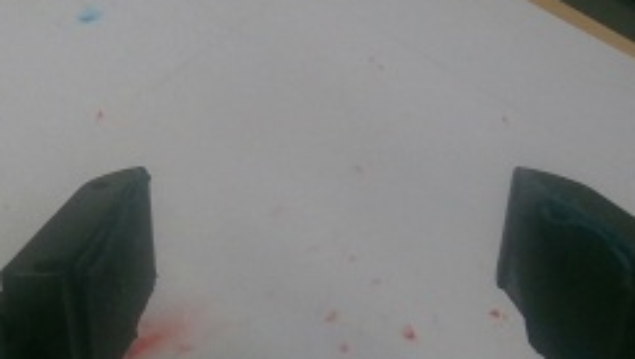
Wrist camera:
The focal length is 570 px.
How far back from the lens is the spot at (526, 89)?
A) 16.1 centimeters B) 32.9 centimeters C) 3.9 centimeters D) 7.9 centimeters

B

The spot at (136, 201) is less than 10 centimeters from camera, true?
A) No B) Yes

B

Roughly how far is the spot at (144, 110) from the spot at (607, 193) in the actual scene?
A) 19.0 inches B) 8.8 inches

B

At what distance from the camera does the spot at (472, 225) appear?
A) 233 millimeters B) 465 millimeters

A

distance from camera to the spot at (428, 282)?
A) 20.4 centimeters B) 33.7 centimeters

A

